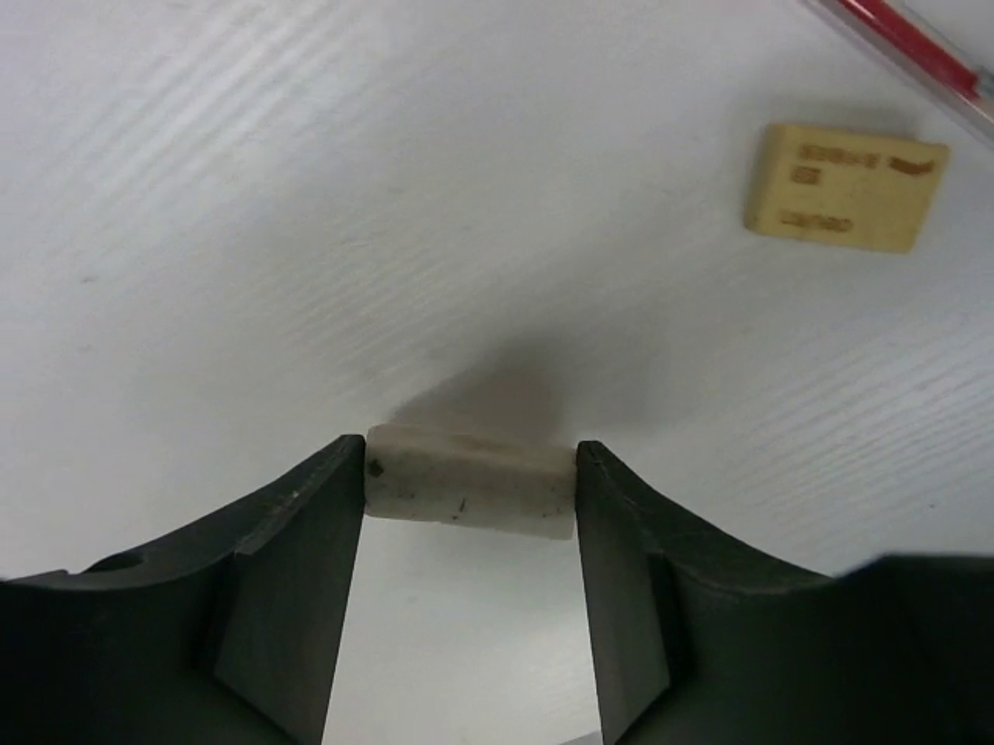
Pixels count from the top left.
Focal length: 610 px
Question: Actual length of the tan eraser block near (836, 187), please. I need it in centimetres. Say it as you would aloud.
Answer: three centimetres

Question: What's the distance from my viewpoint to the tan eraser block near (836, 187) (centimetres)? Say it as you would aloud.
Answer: twelve centimetres

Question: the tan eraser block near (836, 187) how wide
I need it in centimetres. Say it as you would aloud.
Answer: two centimetres

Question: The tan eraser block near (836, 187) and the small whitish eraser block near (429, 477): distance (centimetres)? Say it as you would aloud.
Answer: eleven centimetres

